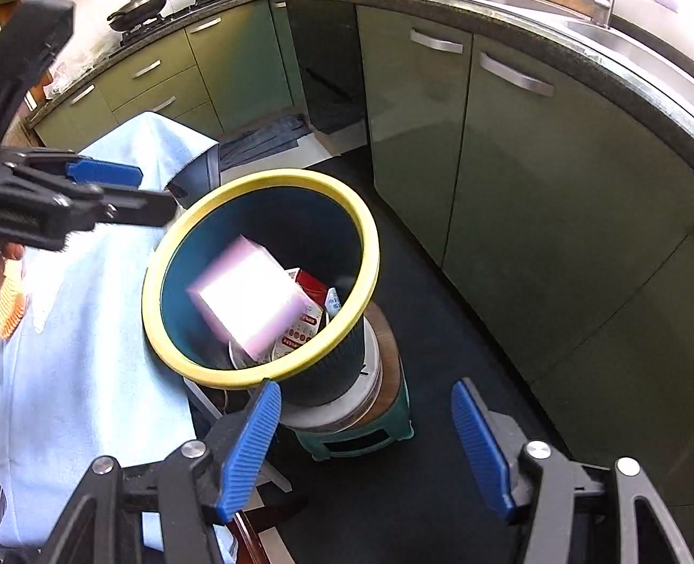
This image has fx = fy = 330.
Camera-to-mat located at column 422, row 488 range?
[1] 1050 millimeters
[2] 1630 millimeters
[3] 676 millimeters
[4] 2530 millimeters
3

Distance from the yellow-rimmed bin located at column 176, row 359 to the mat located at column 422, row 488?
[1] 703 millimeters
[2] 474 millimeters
1

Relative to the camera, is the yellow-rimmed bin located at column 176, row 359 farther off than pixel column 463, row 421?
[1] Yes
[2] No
1

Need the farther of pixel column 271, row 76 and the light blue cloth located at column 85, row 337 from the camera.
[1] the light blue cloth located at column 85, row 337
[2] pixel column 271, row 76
2

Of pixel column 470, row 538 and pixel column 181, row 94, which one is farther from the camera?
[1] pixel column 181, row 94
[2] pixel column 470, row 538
1

